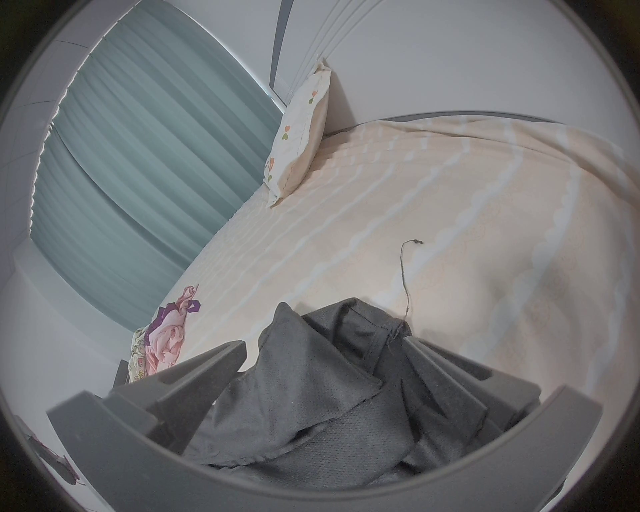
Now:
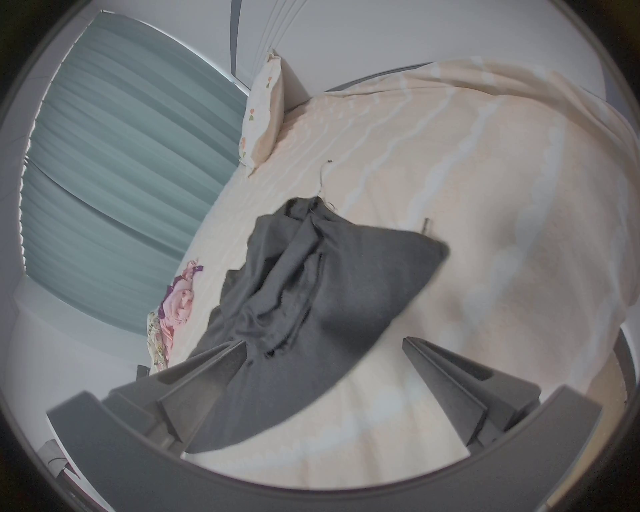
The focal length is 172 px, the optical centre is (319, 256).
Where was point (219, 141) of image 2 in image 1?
[245, 154]
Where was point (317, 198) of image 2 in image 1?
[403, 324]
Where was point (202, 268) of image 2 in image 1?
[198, 307]
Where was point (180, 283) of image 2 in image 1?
[171, 315]
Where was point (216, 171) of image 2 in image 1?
[237, 184]
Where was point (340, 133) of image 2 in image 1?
[419, 187]
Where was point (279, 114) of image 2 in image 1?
[318, 137]
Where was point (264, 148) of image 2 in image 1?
[295, 175]
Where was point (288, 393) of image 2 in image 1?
out of view
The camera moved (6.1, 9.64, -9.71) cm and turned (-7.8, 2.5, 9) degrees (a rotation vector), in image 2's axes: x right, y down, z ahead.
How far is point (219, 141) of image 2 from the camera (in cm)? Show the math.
Same point in image 1: (245, 154)
Lens distortion: too large to triangulate
Depth by eye ~ 114.6 cm
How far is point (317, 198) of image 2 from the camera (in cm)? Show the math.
Same point in image 1: (403, 324)
Lens distortion: too large to triangulate
Depth by eye ~ 21.4 cm
